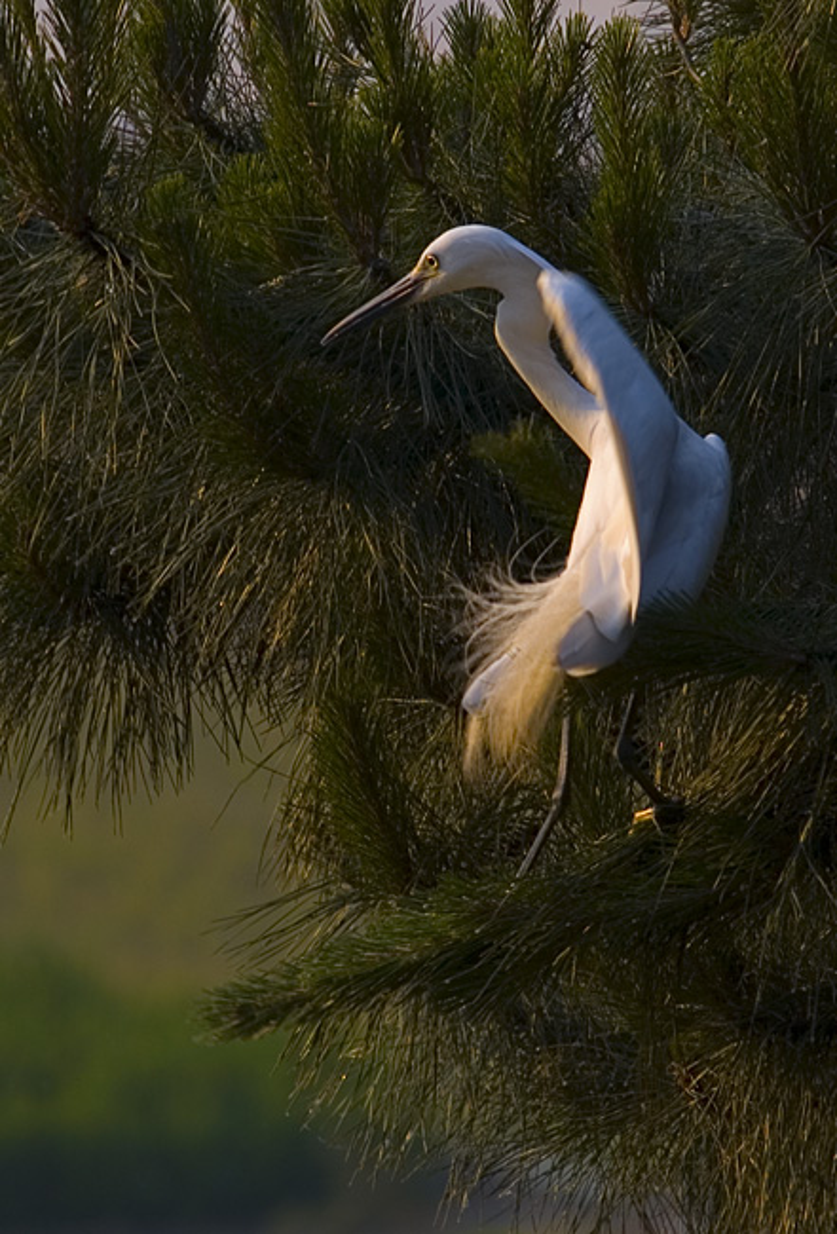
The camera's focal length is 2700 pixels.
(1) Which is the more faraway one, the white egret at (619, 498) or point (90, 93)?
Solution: Point (90, 93) is farther.
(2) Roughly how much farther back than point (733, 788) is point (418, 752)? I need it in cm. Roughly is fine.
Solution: It's 66 cm farther away.
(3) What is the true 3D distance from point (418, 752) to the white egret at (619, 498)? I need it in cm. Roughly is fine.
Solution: Roughly 97 cm.
